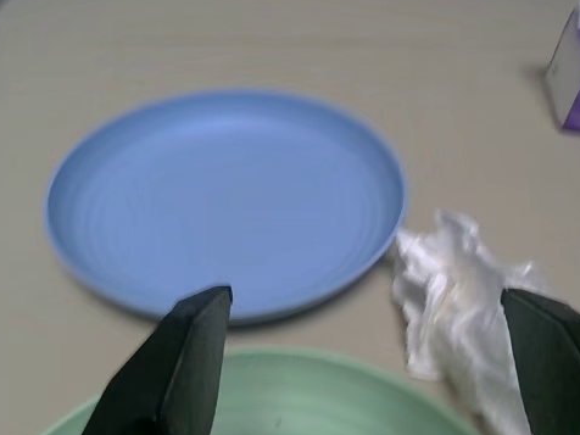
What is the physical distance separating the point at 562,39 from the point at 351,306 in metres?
0.30

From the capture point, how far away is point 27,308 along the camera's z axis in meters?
0.23

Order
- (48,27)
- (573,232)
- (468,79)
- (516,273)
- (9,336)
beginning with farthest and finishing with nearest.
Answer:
(48,27) → (468,79) → (573,232) → (9,336) → (516,273)

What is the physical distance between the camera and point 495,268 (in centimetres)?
18.5

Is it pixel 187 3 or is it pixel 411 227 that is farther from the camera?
pixel 187 3

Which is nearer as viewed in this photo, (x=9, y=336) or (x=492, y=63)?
(x=9, y=336)

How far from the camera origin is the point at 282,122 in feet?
1.08

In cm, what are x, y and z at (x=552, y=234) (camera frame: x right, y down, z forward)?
(15.4, 1.0, 26.9)

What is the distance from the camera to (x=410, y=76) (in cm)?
41.0

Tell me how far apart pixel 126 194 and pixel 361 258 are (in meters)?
0.14

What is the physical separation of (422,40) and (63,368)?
416 mm

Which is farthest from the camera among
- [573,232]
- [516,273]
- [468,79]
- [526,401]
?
[468,79]

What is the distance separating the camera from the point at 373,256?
0.731ft

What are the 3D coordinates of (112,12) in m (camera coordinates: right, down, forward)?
(-0.175, -0.203, 0.500)

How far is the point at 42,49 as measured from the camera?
0.44m

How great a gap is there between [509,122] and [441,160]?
8.2 centimetres

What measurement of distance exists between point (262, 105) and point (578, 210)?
215 mm

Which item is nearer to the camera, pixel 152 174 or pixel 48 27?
pixel 152 174

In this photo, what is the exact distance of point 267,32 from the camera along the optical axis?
471 mm

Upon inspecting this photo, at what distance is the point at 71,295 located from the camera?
0.772 ft

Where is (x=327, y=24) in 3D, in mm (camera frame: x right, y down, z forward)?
(38, -192, 488)

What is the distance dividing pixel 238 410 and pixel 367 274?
9.6cm

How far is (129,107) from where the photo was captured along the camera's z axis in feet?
1.20
